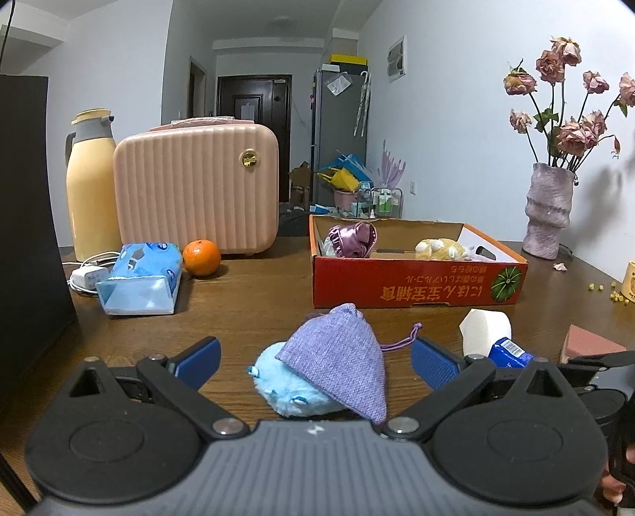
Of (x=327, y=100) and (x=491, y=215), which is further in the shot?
(x=327, y=100)

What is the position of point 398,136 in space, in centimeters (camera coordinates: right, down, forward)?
(62.9, -95.7, 215.0)

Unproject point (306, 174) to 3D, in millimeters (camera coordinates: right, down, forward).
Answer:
(-161, -1195, 4148)

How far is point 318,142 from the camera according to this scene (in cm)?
291.4

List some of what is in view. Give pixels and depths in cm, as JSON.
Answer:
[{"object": "vase", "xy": [548, 210], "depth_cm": 57.2}, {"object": "red cardboard box", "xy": [418, 287], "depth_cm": 37.4}, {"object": "satin purple pouch", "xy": [354, 238], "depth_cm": 39.0}, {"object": "light blue plush", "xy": [282, 386], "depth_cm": 19.9}, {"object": "pink case", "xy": [194, 186], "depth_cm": 46.7}, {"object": "orange", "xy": [201, 258], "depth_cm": 43.8}]

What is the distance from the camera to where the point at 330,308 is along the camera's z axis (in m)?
0.381

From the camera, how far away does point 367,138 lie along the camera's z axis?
9.694 ft

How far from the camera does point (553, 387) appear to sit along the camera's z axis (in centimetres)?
6.7

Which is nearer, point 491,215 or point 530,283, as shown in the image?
point 530,283

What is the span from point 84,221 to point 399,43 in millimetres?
2427

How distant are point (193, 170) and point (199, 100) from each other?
3850 mm

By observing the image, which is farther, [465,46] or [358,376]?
[465,46]

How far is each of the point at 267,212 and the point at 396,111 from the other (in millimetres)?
2105

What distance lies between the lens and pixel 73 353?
0.805 ft

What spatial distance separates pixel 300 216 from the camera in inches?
52.49

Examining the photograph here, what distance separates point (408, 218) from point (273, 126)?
3.250 metres

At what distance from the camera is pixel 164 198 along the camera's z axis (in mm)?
463

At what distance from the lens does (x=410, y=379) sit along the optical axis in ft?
0.855
